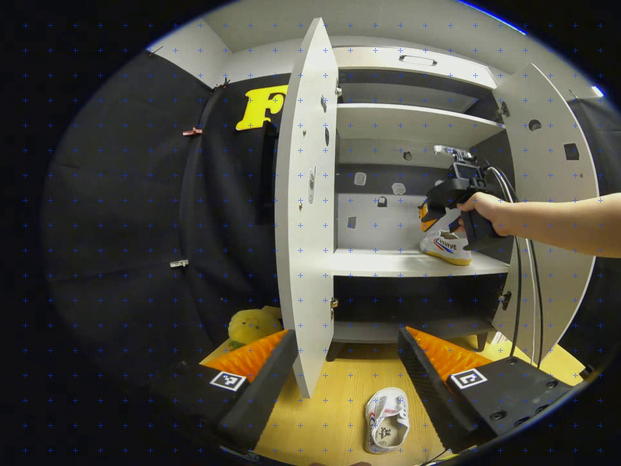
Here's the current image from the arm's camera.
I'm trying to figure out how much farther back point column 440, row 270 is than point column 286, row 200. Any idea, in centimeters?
19.6
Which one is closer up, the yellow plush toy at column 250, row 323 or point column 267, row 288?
yellow plush toy at column 250, row 323
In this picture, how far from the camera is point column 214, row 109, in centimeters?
87.2
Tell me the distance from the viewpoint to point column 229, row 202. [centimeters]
89.5
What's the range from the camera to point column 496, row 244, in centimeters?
42.3
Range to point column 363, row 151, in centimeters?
68.6
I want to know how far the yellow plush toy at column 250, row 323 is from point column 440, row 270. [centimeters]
53.7
